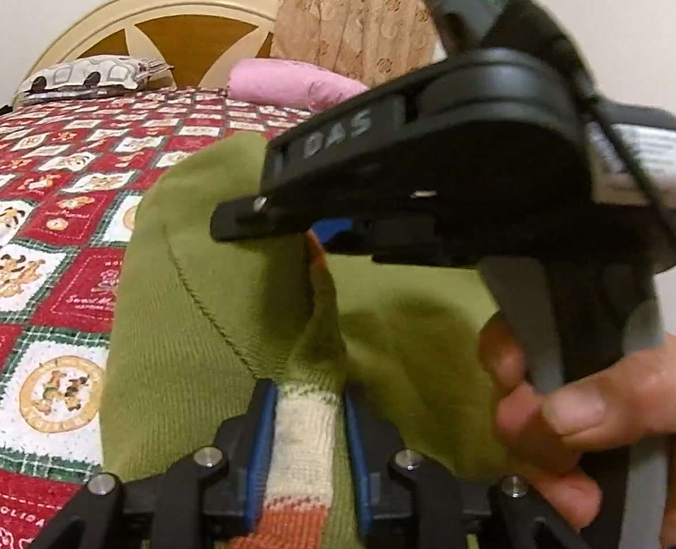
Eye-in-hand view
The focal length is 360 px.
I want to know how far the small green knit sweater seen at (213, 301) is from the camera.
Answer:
12.6cm.
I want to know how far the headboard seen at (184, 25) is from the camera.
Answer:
116.1cm.
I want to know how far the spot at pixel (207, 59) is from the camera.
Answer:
128.2cm.
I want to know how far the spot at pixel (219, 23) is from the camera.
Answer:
120.2cm.
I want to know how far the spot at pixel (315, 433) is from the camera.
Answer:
9.5cm.
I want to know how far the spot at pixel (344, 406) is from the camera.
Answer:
10.6cm.
